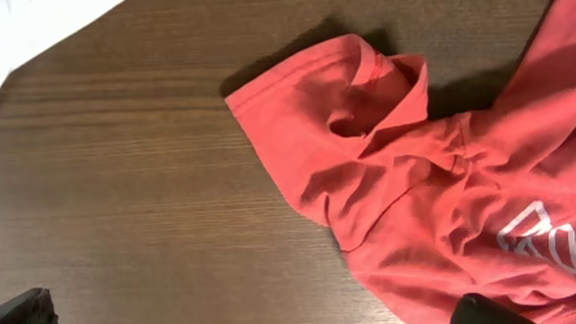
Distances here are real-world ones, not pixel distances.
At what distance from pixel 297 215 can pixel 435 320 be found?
12.8cm

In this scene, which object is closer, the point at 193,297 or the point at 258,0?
the point at 258,0

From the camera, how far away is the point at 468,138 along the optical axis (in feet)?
0.911

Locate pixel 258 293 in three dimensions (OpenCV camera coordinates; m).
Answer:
(-0.023, 0.103, 0.329)

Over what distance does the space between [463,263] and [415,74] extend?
136mm

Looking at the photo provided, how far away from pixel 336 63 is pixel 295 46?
0.104ft

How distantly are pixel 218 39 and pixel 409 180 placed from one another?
16.3cm

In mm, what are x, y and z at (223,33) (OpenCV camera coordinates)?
(-44, -87, 281)

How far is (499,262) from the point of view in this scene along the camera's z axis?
0.992 feet

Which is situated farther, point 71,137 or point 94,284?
point 94,284

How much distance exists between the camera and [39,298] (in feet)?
0.278

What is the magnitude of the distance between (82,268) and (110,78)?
151mm

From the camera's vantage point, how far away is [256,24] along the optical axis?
28.1cm

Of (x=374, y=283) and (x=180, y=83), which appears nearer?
(x=180, y=83)

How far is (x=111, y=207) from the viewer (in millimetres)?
308

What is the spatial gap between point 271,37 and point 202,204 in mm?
130

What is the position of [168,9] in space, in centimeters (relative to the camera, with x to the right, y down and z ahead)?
(-8.0, -10.2, 27.7)

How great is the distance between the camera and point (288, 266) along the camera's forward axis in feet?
1.064

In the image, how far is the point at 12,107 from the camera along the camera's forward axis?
0.287 m

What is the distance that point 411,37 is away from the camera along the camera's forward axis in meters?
0.287

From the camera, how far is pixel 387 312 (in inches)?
13.25
